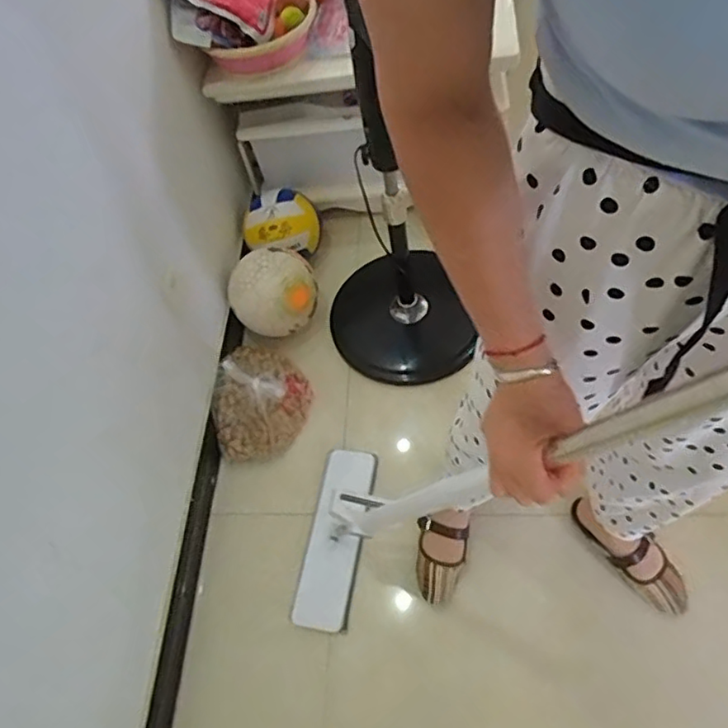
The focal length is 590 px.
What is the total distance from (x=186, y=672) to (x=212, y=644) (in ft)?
0.20

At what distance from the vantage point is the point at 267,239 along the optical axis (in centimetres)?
143.2

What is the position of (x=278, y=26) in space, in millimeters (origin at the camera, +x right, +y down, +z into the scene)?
(-181, -713, 1254)

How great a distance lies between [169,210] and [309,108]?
409mm

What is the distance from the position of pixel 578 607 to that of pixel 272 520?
24.37 inches

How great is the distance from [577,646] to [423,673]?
0.29 m

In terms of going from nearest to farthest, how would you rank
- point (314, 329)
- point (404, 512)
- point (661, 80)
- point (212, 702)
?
point (661, 80) → point (404, 512) → point (212, 702) → point (314, 329)

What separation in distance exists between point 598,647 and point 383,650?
395mm

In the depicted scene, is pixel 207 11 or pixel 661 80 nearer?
pixel 661 80

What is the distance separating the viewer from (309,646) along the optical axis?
109.8 cm

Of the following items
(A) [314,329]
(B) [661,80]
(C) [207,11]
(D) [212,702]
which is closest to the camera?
(B) [661,80]

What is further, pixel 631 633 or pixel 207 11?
pixel 207 11

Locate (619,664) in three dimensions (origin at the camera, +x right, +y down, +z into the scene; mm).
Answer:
(465, 547, 1078)

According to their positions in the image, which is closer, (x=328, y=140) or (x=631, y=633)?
(x=631, y=633)

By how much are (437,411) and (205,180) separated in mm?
744

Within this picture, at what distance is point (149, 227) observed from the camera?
1.20 m

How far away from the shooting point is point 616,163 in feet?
1.23

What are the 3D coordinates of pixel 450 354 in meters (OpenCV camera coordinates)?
(0.213, -0.023, 1.462)

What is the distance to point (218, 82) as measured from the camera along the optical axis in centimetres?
126.9

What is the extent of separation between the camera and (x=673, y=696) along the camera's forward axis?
1.05 meters

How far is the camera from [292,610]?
1110mm

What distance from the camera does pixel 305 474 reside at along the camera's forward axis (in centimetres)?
128.3

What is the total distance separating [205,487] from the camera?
1.25 m
